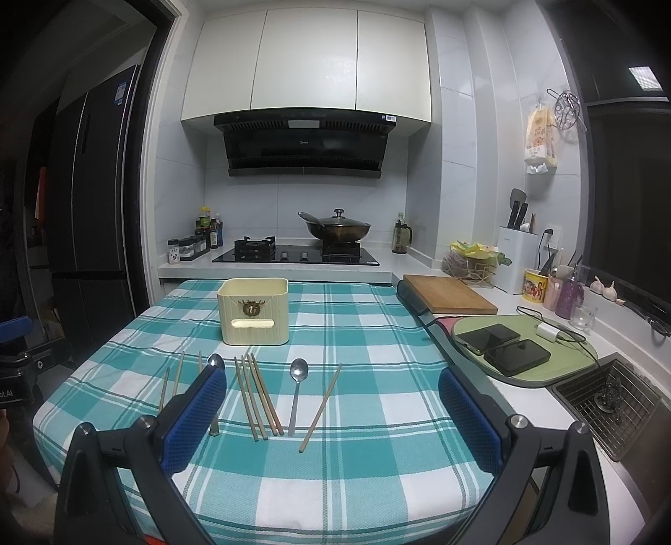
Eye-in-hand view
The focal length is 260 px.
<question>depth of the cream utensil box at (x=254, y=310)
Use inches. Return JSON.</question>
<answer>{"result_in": 21.1}</answer>
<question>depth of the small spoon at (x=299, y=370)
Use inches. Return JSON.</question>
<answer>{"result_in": 18.3}</answer>
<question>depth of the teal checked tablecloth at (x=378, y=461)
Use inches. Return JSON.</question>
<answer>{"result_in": 11.4}</answer>
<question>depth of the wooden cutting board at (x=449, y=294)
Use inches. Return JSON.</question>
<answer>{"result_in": 28.5}</answer>
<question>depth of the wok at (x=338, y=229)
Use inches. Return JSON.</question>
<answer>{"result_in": 44.8}</answer>
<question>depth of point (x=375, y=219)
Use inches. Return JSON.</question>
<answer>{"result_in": 59.5}</answer>
